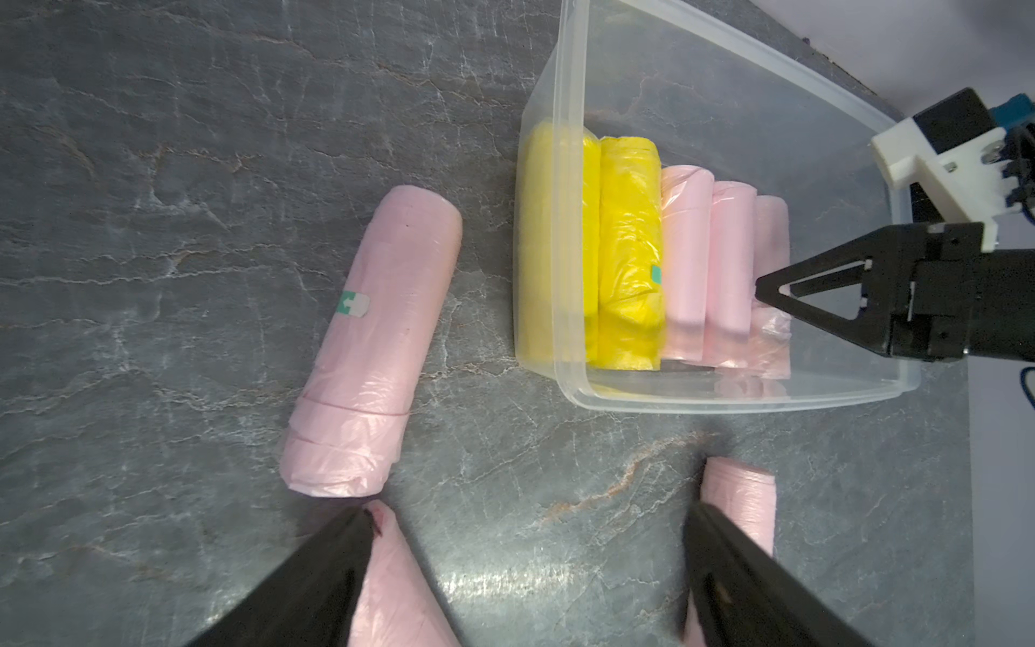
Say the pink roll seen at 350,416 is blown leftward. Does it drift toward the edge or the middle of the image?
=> the edge
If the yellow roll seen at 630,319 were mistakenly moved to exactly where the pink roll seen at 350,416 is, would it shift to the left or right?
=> left
